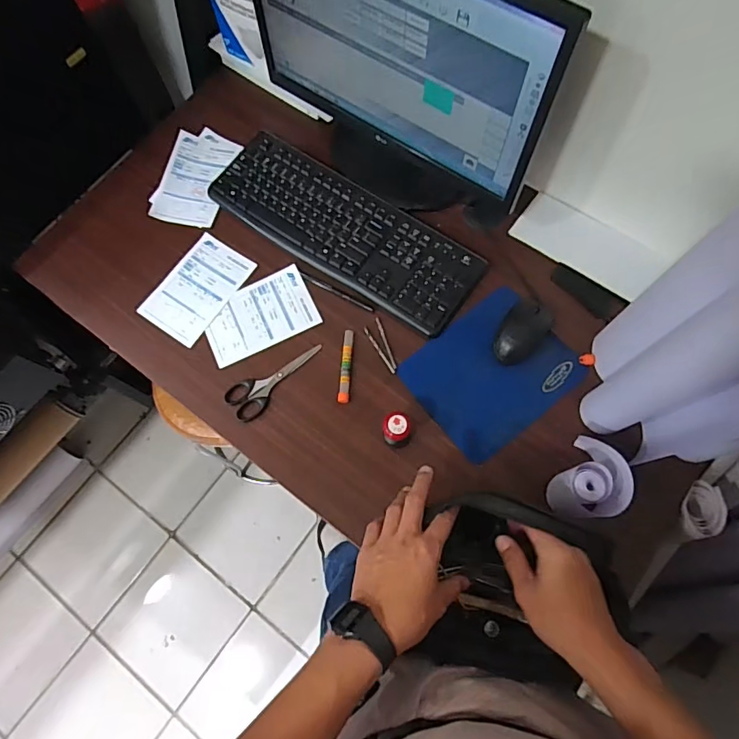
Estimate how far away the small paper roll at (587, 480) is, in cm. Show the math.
Edge pixels: (546, 486), (635, 485)
True size parallel to the image plane ~ 10.8 cm
Apparent size = sqrt((635 - 546)**2 + (486 - 485)**2) = 89 px
Focal length ~ 500 px
Distance from the camera = focal length * true size / apparent size = 500 * 10.8 / 89 = 60.7 cm
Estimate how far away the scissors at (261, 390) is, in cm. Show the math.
Edge pixels: (236, 409), (321, 346)
True size parallel to the image plane ~ 15.2 cm
Apparent size = sqrt((321 - 236)**2 + (409 - 346)**2) = 106 px
Distance from the camera = focal length * true size / apparent size = 500 * 15.2 / 106 = 71.7 cm
